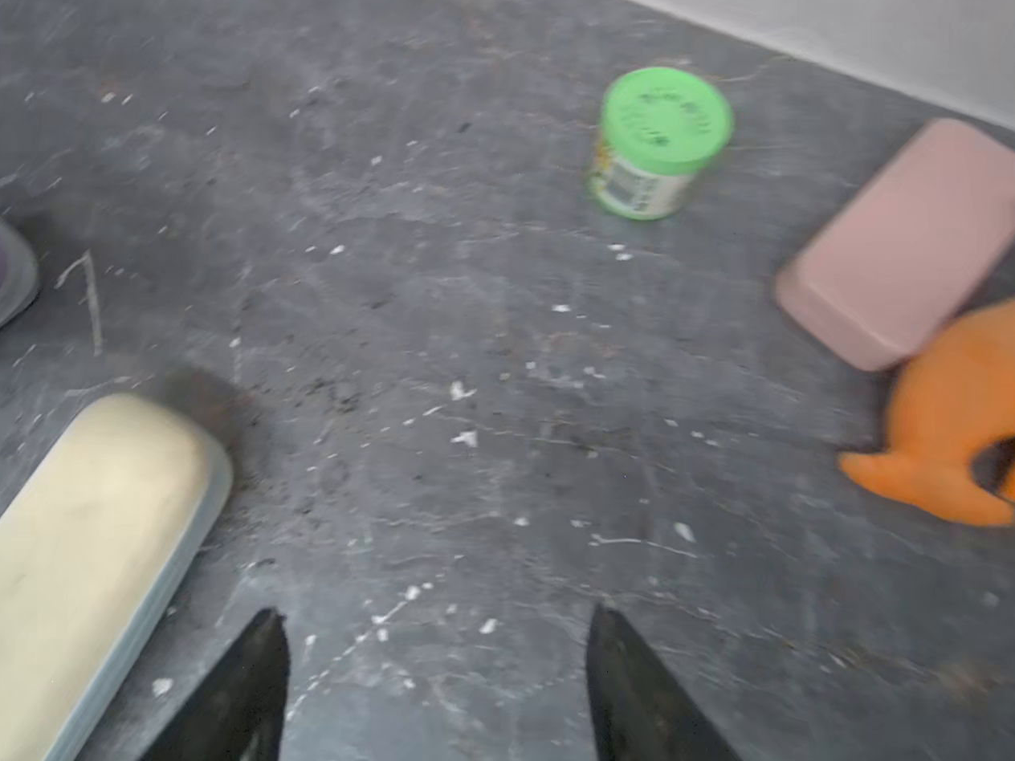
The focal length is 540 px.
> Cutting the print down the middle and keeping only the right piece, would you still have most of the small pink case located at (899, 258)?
Yes.
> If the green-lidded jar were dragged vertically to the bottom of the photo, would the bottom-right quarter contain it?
Yes.
